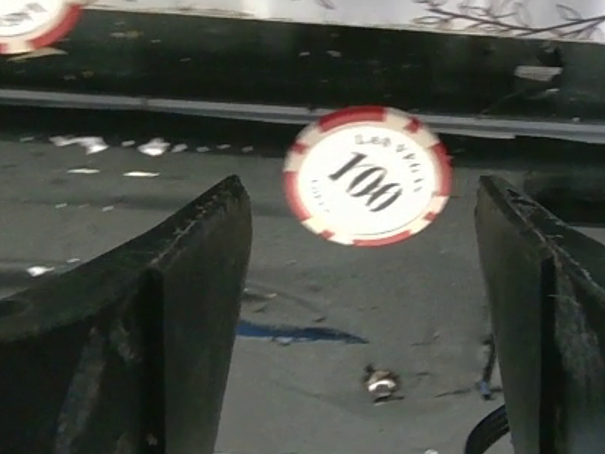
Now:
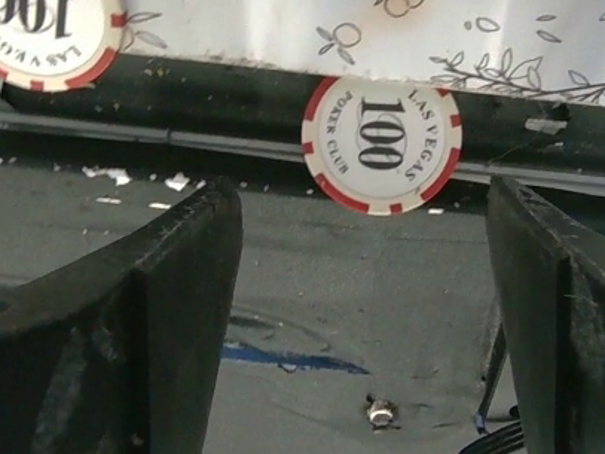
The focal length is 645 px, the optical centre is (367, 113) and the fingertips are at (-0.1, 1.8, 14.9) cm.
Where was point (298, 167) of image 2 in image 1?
[284, 128]
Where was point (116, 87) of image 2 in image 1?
[85, 48]
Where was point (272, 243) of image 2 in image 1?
[259, 208]
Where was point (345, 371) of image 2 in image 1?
[342, 341]
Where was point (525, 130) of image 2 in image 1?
[516, 77]
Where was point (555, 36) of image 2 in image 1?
out of view
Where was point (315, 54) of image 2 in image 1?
[290, 0]
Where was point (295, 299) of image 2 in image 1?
[285, 268]
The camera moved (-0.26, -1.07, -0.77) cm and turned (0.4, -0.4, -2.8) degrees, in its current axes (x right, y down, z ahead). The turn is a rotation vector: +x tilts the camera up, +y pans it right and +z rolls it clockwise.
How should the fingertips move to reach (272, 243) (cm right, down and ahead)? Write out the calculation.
Match in image 1: (259, 208)
Lens distortion: small
With the camera's turn undone = (259, 208) rotated by (-0.4, 0.4, 2.8) degrees = (259, 207)
Shift in y = 207 - 243 = -36 px
Pixels from centre = 207 - 113 = 94 px
Depth = (focal length · move down - pixels from centre · move ahead) / shift = (645 · (-1.07) - 94 · (-0.77)) / (-36) = (-690.15 - (-72.38)) / (-36) = -617.77 / (-36) = 17.2 cm
Right of the camera = (x - centre x) · depth / focal length = (272 - 367) · 17.2 / 645 = -2.5 cm
Down from the camera = (y - centre y) · depth / focal length = (243 - 113) · 17.2 / 645 = 3.5 cm
Offset = (right, down, depth) - fingertips = (-2.5, 3.5, 17.2) - (-0.1, 1.8, 14.9) = (-2.4, 1.7, 2.3) cm
Between the fingers? no
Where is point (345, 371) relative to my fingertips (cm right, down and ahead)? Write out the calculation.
Match in image 1: (342, 341)
Lens distortion: small
With the camera's turn undone = (342, 341) rotated by (-0.4, 0.4, 2.8) degrees = (335, 345)
Shift in y = 345 - 371 = -26 px
Pixels from centre = 345 - 113 = 232 px
Depth = (focal length · move down - pixels from centre · move ahead) / shift = (645 · (-1.07) - 232 · (-0.77)) / (-26) = (-690.15 - (-178.64)) / (-26) = -511.51 / (-26) = 19.7 cm
Right of the camera = (x - centre x) · depth / focal length = (345 - 367) · 19.7 / 645 = -0.7 cm
Down from the camera = (y - centre y) · depth / focal length = (371 - 113) · 19.7 / 645 = 7.9 cm
Offset = (right, down, depth) - fingertips = (-0.7, 7.9, 19.7) - (-0.1, 1.8, 14.9) = (-0.6, 6.1, 4.8) cm
Between the fingers? no
